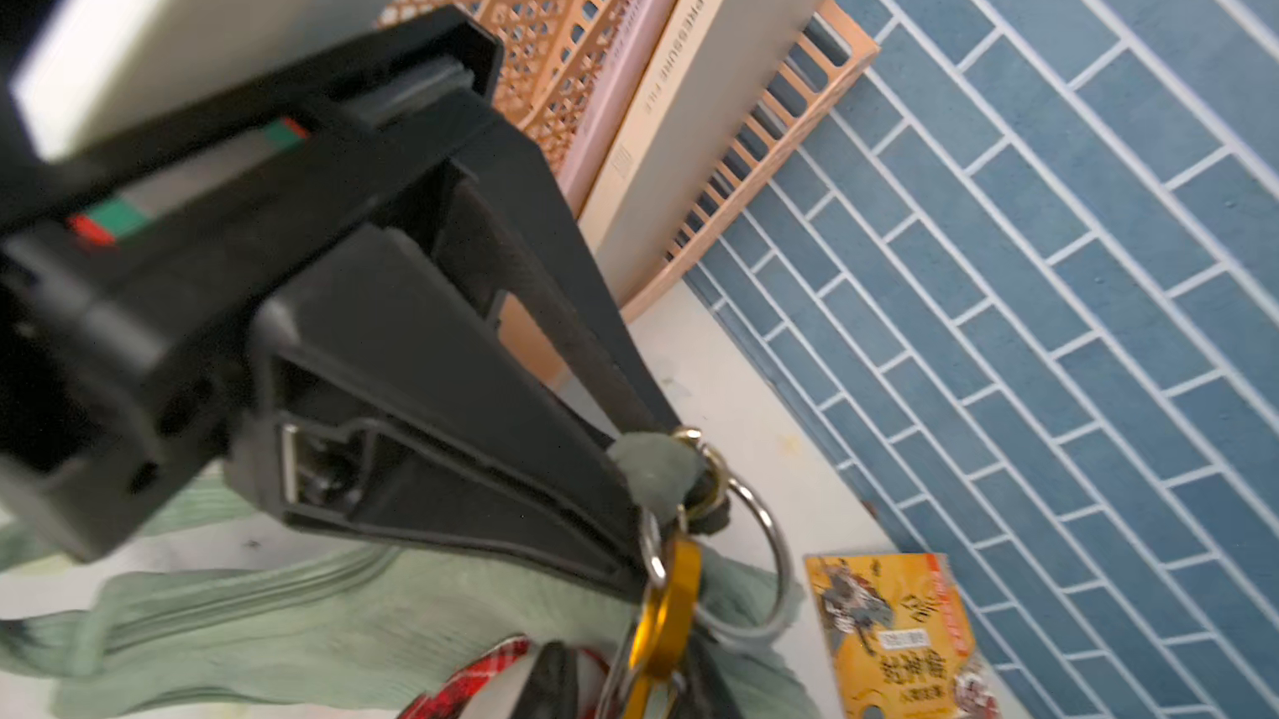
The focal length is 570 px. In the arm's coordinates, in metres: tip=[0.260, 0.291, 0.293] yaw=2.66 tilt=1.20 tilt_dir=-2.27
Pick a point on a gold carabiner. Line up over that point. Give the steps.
Gold carabiner: pixel (652, 654)
Where the gripper would land: (611, 662)
Error right in the image ≈ 0.000 m
Error up in the image ≈ -0.001 m
Image right, in the arm's axes = (cos(yaw), sin(yaw)) = (cos(2.66), sin(2.66)) = (-0.886, 0.463)
Image up, in the arm's axes = (-sin(yaw), cos(yaw)) = (-0.463, -0.886)
Move = error right × image right + error up × image up = 0.000 × (-0.886, 0.463) + (-0.001) × (-0.463, -0.886) = (0.000, 0.001) m
New position = tip + move = (0.260, 0.291) + (0.000, 0.001) = (0.260, 0.292) m
Length of the move = √(0.000² + 0.001²) = 0.001 m
Lined up to begin with (within 0.02 m)? 0.001 < 0.02, so yes
